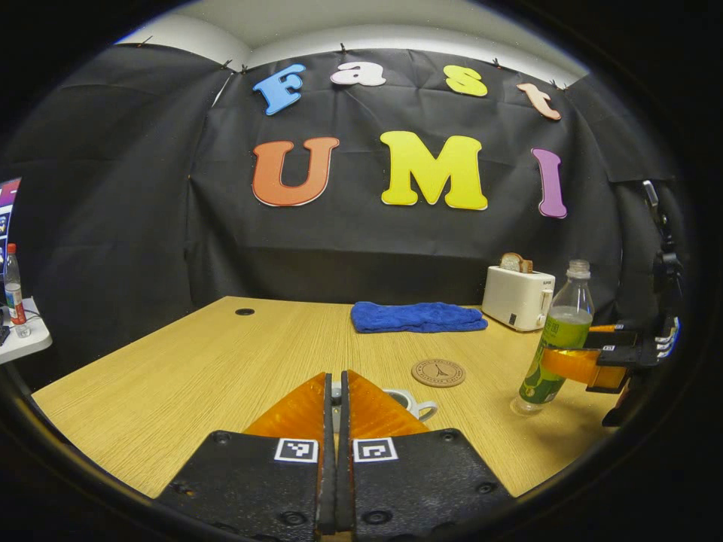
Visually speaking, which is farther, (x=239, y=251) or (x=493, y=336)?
(x=239, y=251)

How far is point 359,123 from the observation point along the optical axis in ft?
2.35

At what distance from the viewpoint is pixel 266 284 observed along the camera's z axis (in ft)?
2.46

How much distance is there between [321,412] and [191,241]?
0.88 m

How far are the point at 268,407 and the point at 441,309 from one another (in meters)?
0.50

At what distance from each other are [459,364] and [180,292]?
2.876ft

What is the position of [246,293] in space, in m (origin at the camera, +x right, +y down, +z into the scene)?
(-0.402, 0.089, 0.767)

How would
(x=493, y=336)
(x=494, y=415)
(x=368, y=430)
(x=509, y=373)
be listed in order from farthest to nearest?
(x=493, y=336), (x=509, y=373), (x=494, y=415), (x=368, y=430)

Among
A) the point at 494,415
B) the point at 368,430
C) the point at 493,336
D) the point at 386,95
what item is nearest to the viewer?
the point at 368,430

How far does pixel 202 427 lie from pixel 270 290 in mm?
627

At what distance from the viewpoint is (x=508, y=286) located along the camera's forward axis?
534 millimetres

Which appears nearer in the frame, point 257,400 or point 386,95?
point 257,400

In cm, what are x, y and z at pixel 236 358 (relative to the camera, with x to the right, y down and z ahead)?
(-20.1, 16.5, 32.7)

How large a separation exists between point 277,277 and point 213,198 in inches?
16.38

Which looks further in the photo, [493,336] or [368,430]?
[493,336]

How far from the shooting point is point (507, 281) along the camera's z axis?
0.54 metres

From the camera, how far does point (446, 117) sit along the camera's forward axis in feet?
2.18

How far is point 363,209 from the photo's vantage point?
2.359 ft

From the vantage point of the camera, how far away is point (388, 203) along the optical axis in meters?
0.71

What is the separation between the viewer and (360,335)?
48.5 centimetres

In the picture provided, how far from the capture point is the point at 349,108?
716mm

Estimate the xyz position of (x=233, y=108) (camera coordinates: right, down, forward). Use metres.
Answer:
(-0.521, -0.812, 0.688)

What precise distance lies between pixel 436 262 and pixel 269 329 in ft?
1.70
